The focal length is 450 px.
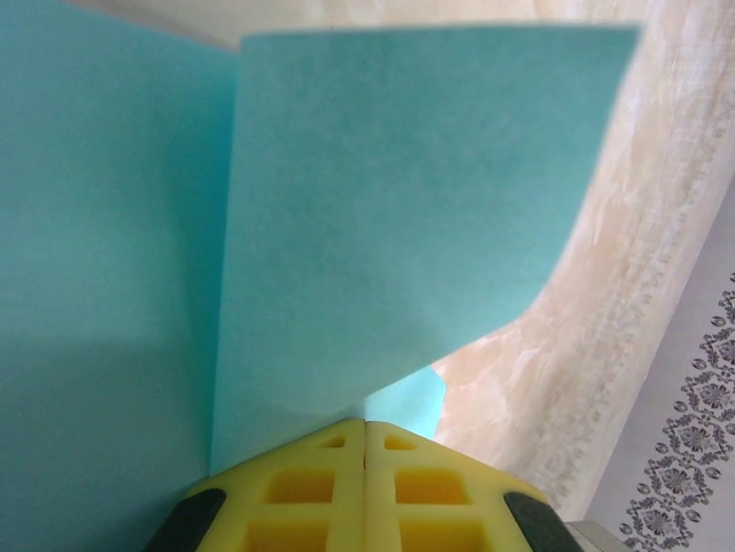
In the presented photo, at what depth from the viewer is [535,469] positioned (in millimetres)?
243

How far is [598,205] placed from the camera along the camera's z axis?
0.168 m

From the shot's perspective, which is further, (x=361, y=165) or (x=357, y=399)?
(x=357, y=399)

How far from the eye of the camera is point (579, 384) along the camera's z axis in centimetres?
25.4

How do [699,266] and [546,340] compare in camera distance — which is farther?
[699,266]

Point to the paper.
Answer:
(402, 207)

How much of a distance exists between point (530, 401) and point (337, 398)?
131 mm

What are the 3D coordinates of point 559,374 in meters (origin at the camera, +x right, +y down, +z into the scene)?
(0.094, 0.044, 0.211)

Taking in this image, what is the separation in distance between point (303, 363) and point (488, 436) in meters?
0.111

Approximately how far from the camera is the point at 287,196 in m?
0.061

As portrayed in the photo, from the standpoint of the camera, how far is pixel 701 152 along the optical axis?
0.302 m

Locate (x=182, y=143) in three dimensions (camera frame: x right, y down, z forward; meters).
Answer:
(-0.019, -0.015, 0.049)

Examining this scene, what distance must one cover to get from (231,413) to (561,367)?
0.181 meters

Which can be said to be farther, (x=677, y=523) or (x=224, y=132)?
(x=677, y=523)

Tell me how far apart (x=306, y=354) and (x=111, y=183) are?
0.134 ft

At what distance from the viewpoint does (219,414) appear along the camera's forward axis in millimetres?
66

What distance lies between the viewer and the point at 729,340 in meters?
0.544

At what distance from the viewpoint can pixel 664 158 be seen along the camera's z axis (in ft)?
0.736
